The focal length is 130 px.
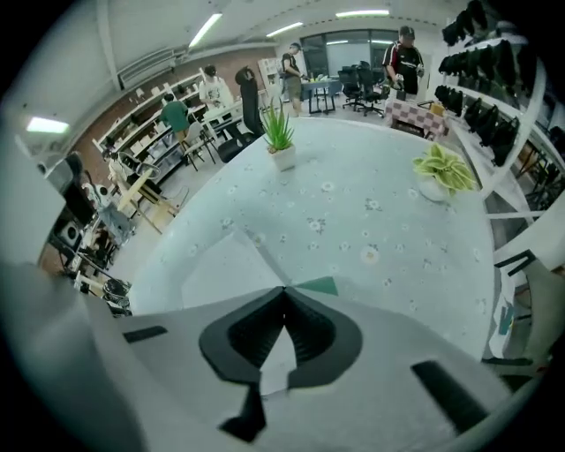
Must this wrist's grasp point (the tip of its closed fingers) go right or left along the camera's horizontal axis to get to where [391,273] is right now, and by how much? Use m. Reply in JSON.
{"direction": "right", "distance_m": 0.132}

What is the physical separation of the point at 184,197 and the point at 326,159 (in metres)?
2.470

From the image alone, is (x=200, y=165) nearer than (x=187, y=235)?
No

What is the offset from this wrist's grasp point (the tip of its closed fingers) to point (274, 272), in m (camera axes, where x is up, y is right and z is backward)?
(-0.011, -0.006, -0.054)

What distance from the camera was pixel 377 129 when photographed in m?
0.299

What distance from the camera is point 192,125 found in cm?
184.1

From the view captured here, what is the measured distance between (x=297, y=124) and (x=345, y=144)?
8.95 inches

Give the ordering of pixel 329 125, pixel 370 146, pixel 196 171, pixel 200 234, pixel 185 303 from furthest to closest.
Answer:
pixel 196 171
pixel 329 125
pixel 370 146
pixel 200 234
pixel 185 303

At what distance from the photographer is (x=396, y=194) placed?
17.5 cm

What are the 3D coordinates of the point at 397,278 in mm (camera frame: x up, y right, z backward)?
(-66, 132, -118)

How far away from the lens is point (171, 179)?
2539 millimetres

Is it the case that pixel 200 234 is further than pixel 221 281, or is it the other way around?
pixel 200 234

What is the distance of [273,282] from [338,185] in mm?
183

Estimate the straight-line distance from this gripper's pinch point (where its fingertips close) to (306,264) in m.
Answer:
0.061

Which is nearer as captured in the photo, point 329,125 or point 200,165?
point 329,125

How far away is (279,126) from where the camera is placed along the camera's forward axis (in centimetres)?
19.8

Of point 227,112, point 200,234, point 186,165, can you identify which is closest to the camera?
point 200,234

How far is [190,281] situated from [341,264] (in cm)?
22.8

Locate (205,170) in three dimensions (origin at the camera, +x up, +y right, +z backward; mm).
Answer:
(975, -1500, -2210)

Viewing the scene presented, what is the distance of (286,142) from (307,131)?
194mm

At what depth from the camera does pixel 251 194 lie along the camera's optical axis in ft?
0.824

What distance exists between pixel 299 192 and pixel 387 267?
0.565 feet

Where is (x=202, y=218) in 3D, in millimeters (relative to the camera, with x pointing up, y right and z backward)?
(7, -170, -251)

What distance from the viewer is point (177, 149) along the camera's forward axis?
2511 millimetres

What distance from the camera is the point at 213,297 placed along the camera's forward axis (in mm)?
157

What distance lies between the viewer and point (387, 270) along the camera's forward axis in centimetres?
12.7

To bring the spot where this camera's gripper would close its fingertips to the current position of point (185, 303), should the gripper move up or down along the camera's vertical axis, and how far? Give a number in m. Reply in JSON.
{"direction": "down", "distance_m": 0.075}
